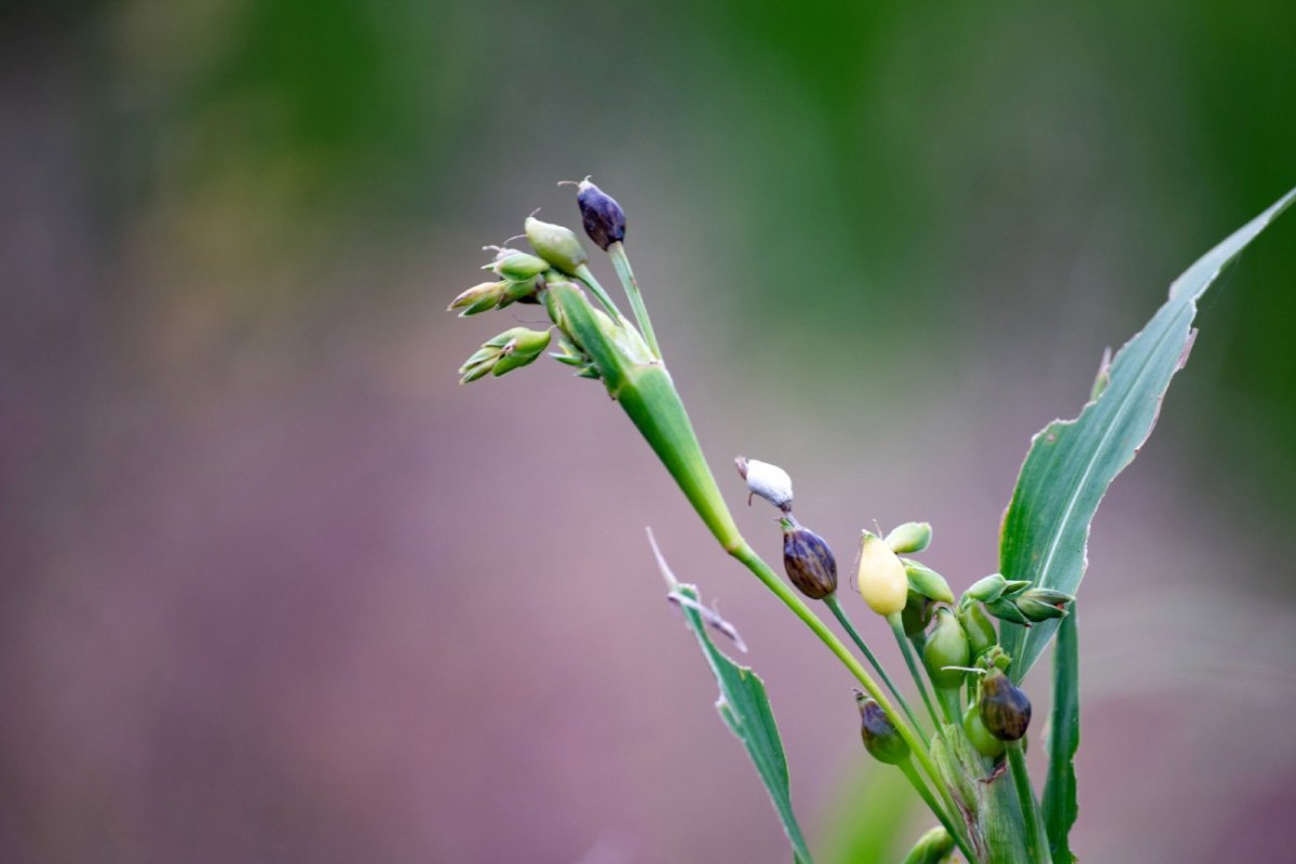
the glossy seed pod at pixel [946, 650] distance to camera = 0.16 meters.
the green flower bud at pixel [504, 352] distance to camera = 0.16 meters.
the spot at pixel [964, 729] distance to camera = 0.16 meters.
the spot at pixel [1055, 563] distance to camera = 0.18 meters.
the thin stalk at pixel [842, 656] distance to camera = 0.15 meters.
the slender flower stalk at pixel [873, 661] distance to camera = 0.16 meters.
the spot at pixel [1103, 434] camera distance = 0.19 meters.
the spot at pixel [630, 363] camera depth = 0.16 meters.
